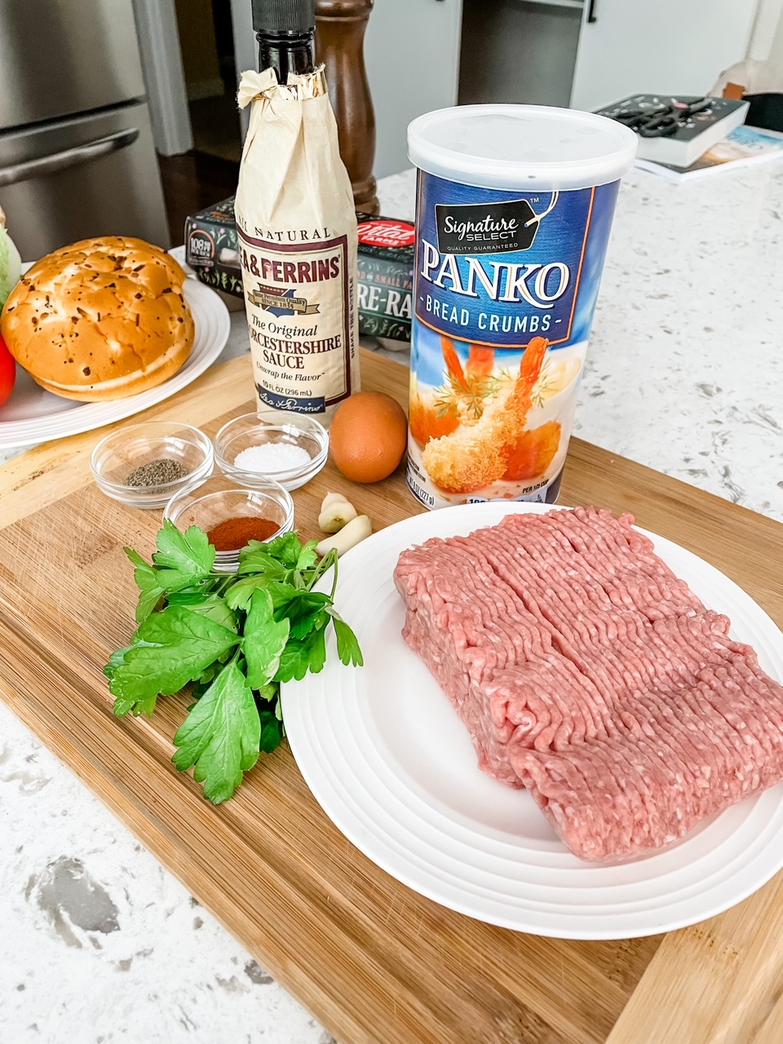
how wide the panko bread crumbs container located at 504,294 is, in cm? 7.6 centimeters
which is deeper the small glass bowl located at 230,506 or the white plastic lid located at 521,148 the small glass bowl
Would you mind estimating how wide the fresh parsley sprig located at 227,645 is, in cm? 8.9 centimeters
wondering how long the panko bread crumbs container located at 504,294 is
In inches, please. 6.7 inches
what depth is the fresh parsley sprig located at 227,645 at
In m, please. 0.415 meters
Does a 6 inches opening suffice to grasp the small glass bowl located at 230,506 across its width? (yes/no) yes
